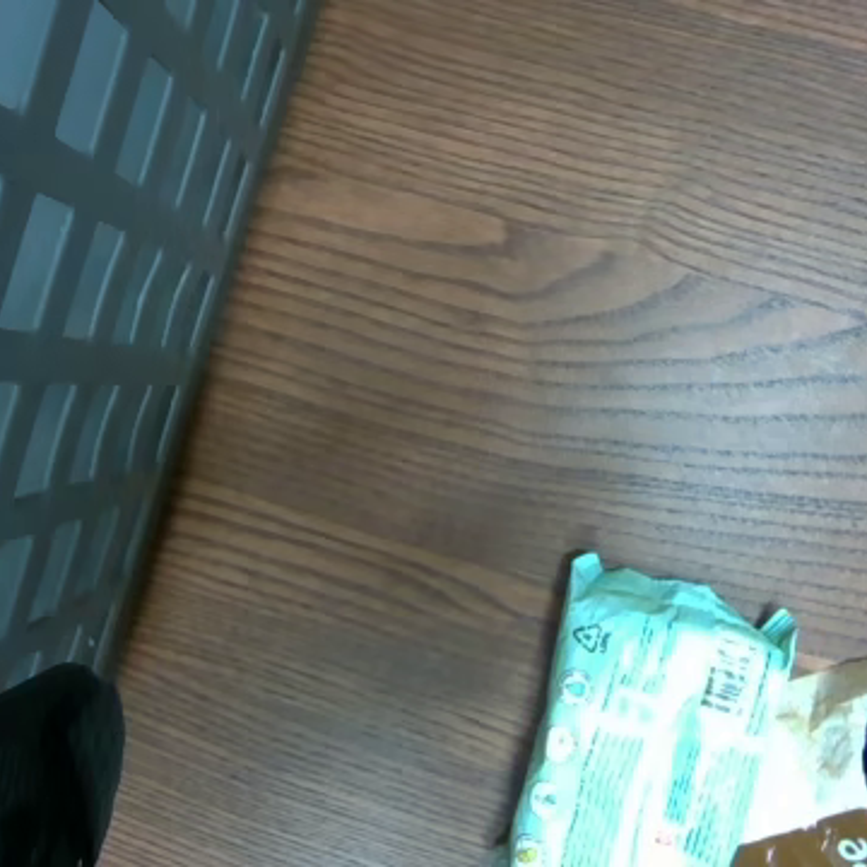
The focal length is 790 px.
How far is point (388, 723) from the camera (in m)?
0.288
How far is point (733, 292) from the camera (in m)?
0.276
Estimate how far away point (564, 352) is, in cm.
28.1
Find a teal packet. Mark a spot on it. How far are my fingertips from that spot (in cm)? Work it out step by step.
Where the fingertips would meet: pixel (474, 711), depth ~ 9.5 cm
Teal packet: pixel (668, 677), depth ~ 25.7 cm
Forward = object depth - fingertip depth = 25.7 - 9.5 = 16.2 cm
Right of the fingertips ~ 6.2 cm
Down from the fingertips ~ 4.6 cm
Total distance = sqrt(forward**2 + right**2 + down**2) = sqrt(16.2**2 + 6.2**2 + 4.6**2) = 17.9 cm
